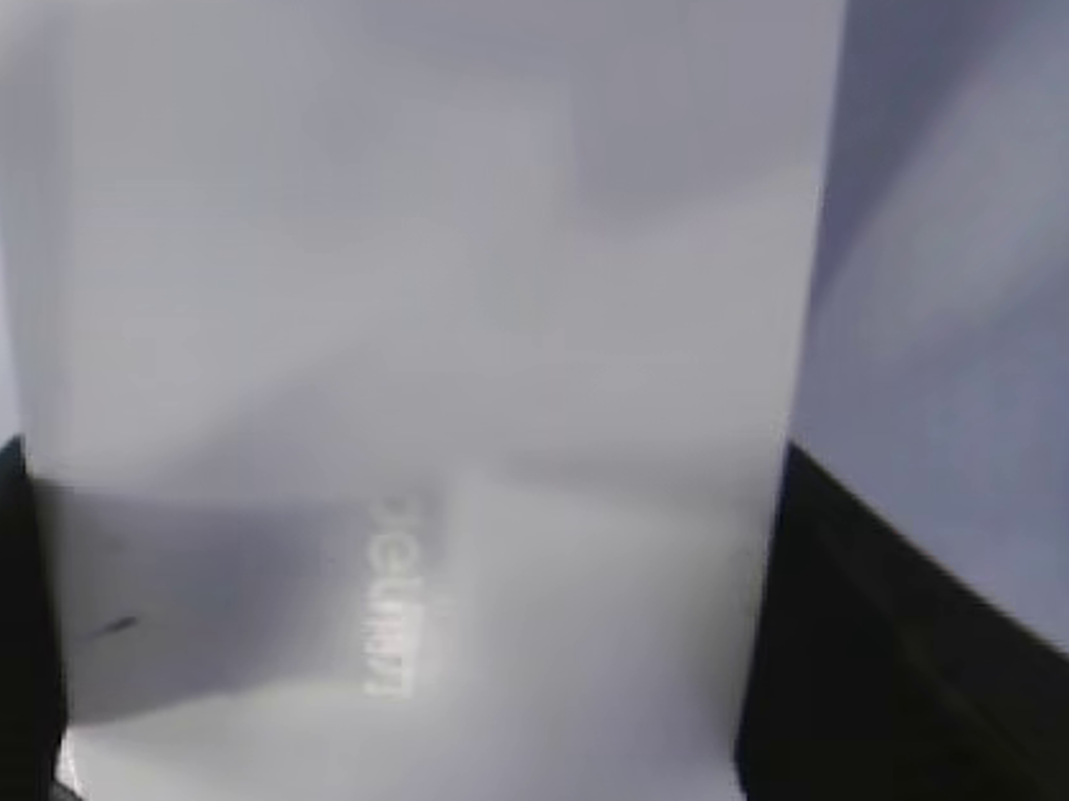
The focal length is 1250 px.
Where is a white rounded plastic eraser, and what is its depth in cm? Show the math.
Pixel: (410, 21)
Endpoints: (11, 300), (804, 300)
Size in pixels = 804 - 11 = 793 px
Physical size ~ 6.2 cm
Depth = focal length * physical size / size in pixels = 1250 * 6.2 / 793 = 9.8 cm
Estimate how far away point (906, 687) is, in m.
0.078
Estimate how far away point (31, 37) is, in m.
0.093
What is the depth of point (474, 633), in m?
0.110
